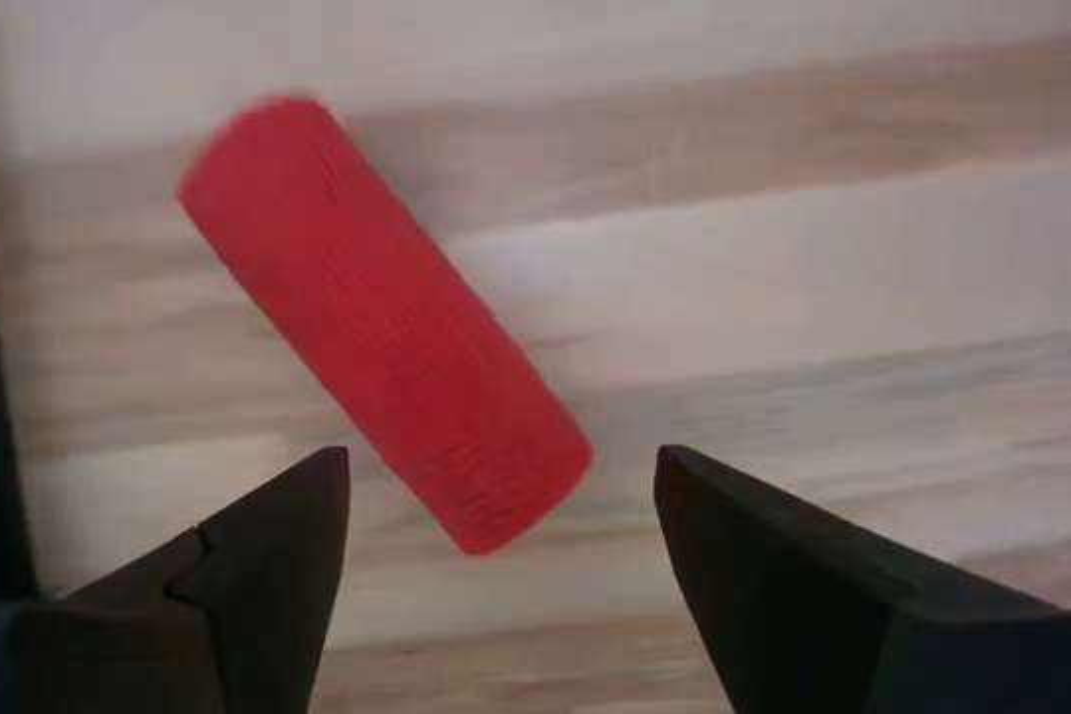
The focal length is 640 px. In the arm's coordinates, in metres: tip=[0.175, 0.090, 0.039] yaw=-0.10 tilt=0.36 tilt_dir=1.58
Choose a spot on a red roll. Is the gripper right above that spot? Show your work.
Red roll: pixel (385, 322)
Spot straight below the gripper: (507, 459)
Gap right in the image ≈ -0.023 m
Gap up in the image ≈ 0.028 m
Image right, in the arm's axes = (cos(yaw), sin(yaw)) = (cos(-0.10), sin(-0.10)) = (0.995, -0.100)
Image up, in the arm's axes = (-sin(yaw), cos(yaw)) = (0.100, 0.995)
Move = gap right · image right + gap up · image up = -0.023 · (0.995, -0.100) + 0.028 · (0.100, 0.995) = (-0.020, 0.030) m
New position = tip + move = (0.175, 0.090) + (-0.020, 0.030) = (0.155, 0.120) m
Distance to move = √((-0.020)² + 0.030²) = 0.036 m
Lined up (within 0.02 m)? 0.036 ≥ 0.02, so no
